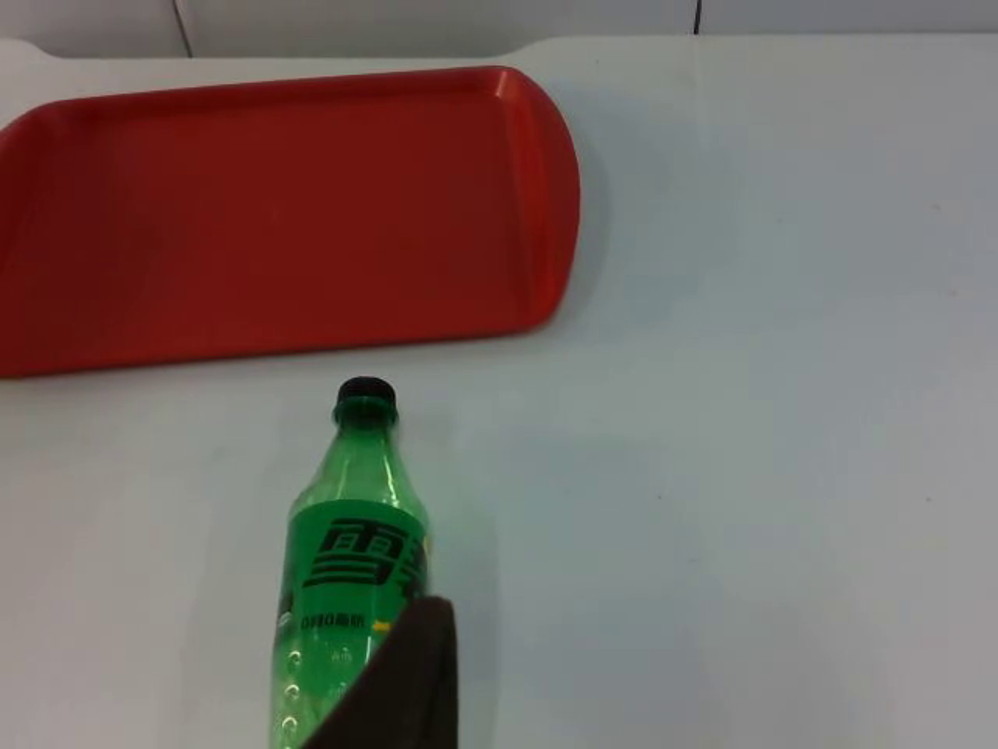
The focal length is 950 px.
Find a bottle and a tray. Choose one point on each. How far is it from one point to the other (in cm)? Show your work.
Bottle: at (354, 554), depth ≈ 37.6 cm
Tray: at (317, 214), depth ≈ 59.9 cm
Difference in the image plane ≈ 18.7 cm
Depth difference = 59.9 - 37.6 = 22.3 cm
Straight-line distance = √(difference in the image plane² + depth difference²) = √(18.7² + 22.3²) = 29.1 cm
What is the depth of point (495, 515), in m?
0.455
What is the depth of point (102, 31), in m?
0.750
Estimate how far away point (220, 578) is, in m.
0.441
